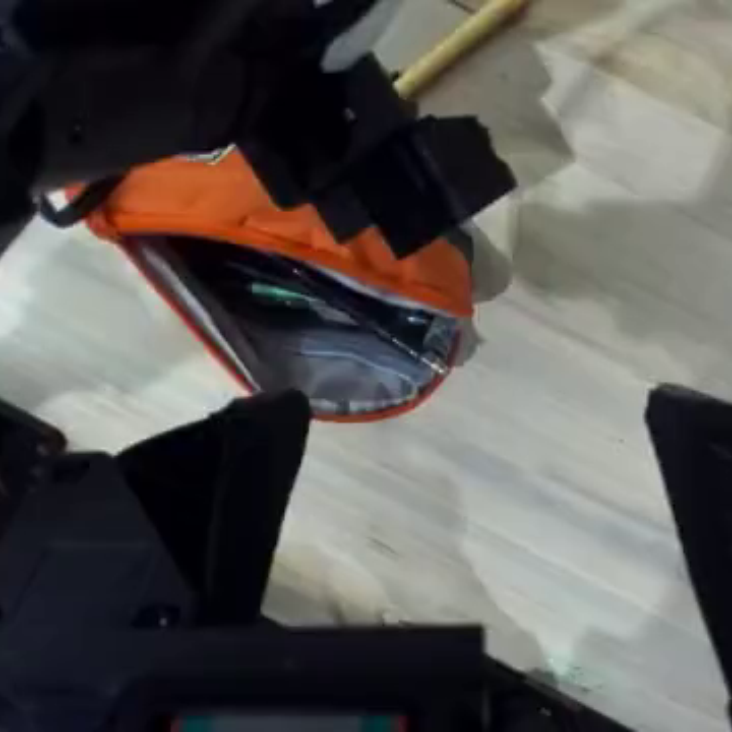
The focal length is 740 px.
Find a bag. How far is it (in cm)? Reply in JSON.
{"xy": [326, 318], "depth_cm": 41.9}
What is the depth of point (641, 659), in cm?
50.1
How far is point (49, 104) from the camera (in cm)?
14.1
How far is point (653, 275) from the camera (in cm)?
40.3
